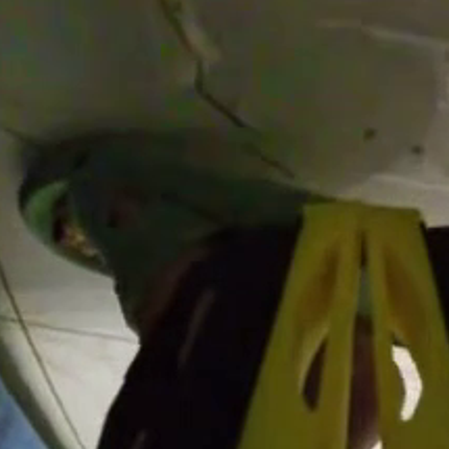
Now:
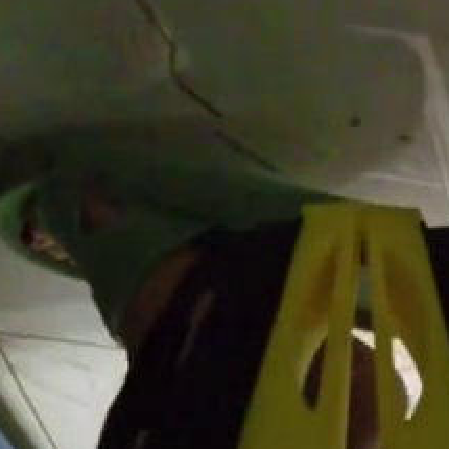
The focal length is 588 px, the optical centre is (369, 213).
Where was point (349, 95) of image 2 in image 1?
[366, 108]
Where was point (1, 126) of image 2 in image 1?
[36, 129]
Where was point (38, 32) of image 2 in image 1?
[74, 44]
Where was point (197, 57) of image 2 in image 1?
[223, 71]
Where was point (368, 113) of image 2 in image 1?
[383, 126]
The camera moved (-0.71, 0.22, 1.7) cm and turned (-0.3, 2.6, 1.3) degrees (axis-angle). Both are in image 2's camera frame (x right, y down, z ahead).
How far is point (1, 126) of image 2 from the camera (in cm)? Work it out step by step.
Match in image 1: (36, 129)
Lens distortion: too large to triangulate
Depth: about 27.2 cm
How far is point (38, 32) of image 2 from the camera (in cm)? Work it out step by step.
Match in image 1: (74, 44)
Lens distortion: too large to triangulate
Depth: about 23.7 cm
